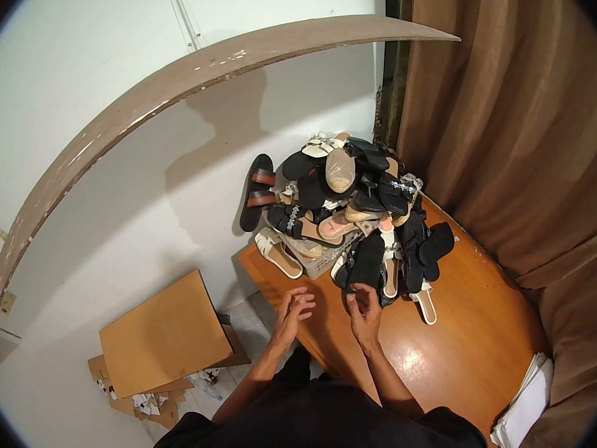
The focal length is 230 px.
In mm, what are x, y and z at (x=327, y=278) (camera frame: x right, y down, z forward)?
(101, 190, 790)

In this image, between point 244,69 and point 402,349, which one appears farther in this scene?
point 402,349

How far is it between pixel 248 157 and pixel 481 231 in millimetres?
916

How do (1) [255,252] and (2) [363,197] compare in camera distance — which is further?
(1) [255,252]

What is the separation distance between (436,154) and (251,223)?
72.9cm

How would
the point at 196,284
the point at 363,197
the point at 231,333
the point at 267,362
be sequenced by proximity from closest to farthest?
1. the point at 267,362
2. the point at 363,197
3. the point at 196,284
4. the point at 231,333

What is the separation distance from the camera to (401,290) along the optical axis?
0.702 metres

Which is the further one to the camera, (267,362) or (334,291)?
(334,291)

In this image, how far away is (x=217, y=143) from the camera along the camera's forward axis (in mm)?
595

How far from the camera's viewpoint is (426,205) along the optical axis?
33.70 inches

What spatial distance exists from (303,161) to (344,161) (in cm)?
13.2

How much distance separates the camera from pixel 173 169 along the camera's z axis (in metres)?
0.571

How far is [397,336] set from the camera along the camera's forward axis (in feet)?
2.112

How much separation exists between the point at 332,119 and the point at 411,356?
0.891 metres

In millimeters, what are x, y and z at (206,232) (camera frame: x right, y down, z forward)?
(-354, 32, 838)

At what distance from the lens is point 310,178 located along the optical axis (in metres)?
0.706

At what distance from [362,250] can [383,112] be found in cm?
56.4

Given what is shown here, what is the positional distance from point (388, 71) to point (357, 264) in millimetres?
715

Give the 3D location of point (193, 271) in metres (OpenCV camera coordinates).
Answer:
(-0.453, 0.208, 0.908)

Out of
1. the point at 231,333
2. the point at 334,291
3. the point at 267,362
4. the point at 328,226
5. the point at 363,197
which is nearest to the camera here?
the point at 267,362

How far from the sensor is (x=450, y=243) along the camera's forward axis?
2.460ft

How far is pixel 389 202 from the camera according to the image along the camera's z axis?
571 mm

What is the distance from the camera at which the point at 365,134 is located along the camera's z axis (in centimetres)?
91.6
